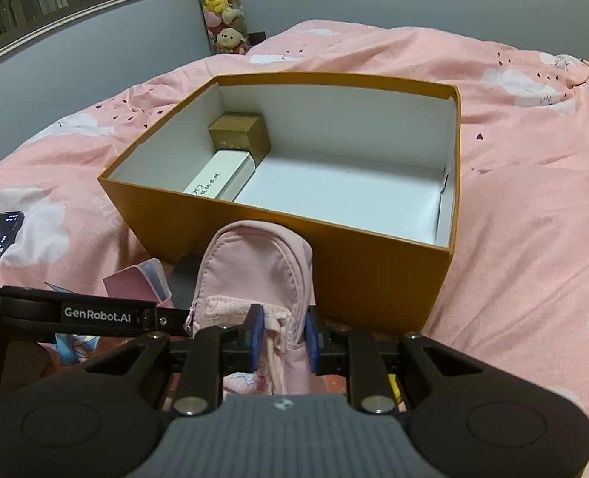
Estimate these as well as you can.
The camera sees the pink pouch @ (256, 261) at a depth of 16 cm.
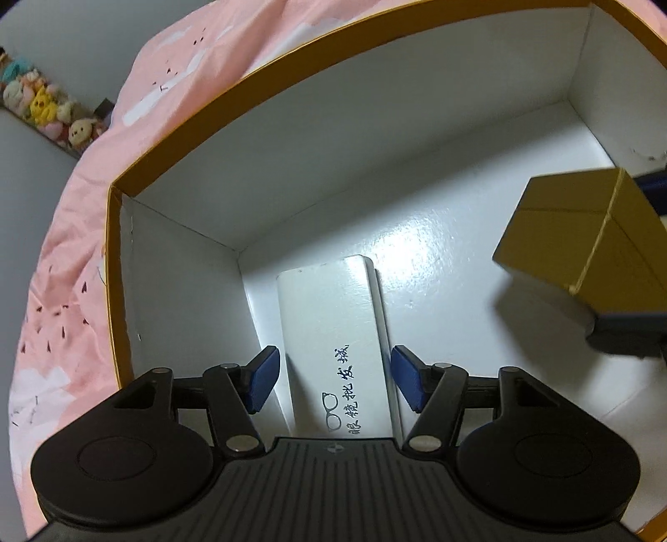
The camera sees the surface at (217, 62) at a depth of 28 cm.
